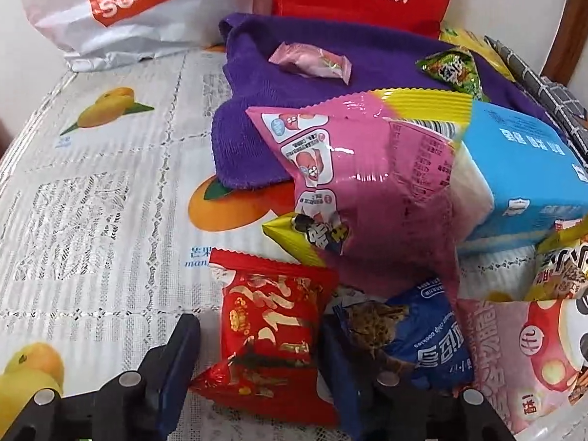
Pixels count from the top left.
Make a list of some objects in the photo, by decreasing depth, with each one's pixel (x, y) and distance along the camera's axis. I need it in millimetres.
- purple towel: [380, 57], 277 mm
- green snack packet: [456, 67], 226 mm
- pink candy wrapper: [306, 60], 218 mm
- yellow snack packet: [281, 230], 133 mm
- blue cookie packet: [419, 331], 105 mm
- pink snack bag: [363, 172], 97 mm

